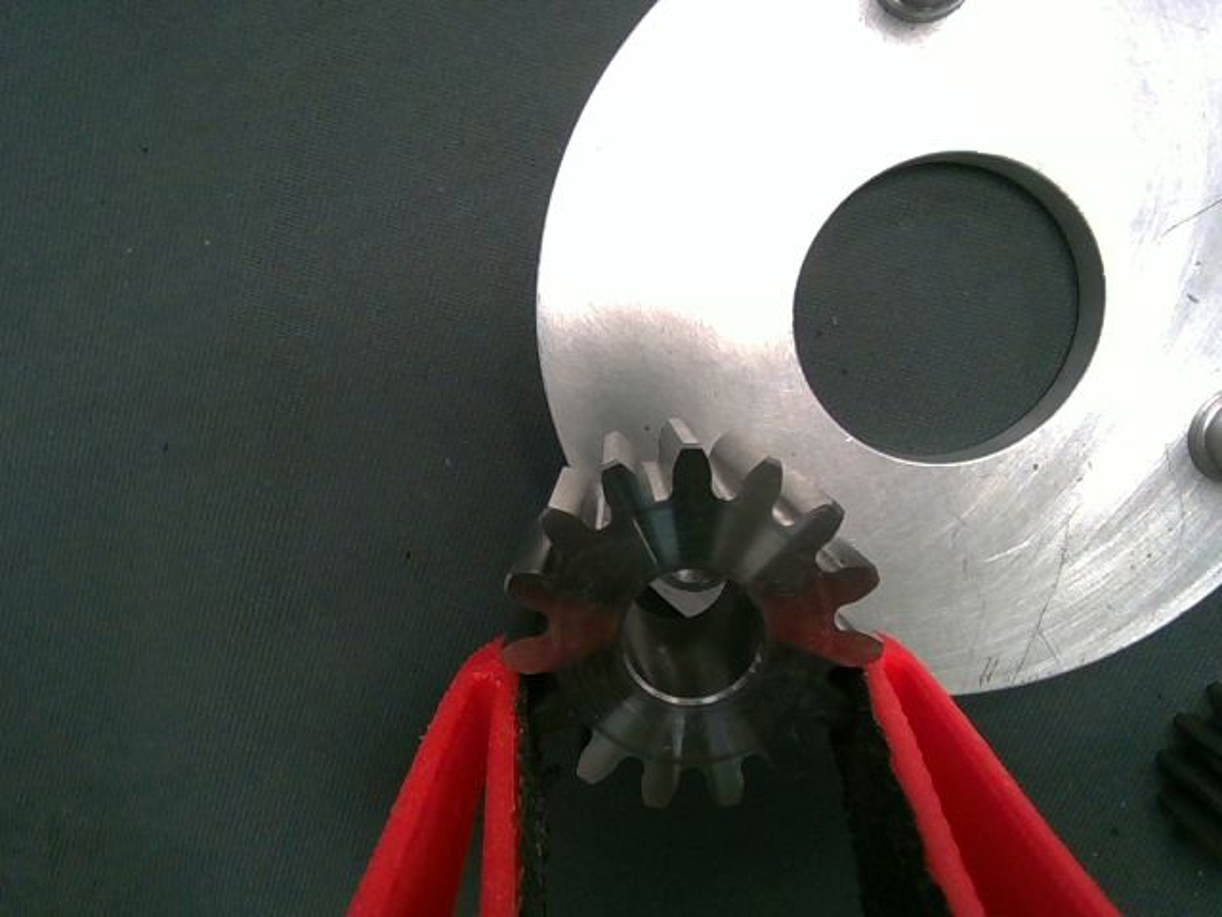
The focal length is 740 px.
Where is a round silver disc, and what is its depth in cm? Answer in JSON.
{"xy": [1033, 553], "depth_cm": 13.3}
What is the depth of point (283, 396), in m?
0.141
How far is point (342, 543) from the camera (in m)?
0.146
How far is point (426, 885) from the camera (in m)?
0.067
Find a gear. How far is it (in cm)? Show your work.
Location: (732, 602)
Endpoints: (576, 711), (800, 478)
Size in pixels = sqrt((800 - 576)^2 + (711 - 478)^2) = 323 px
Physical size ≈ 3.5 cm
Depth = focal length * physical size / size in pixels = 740 * 3.5 / 323 = 8.0 cm
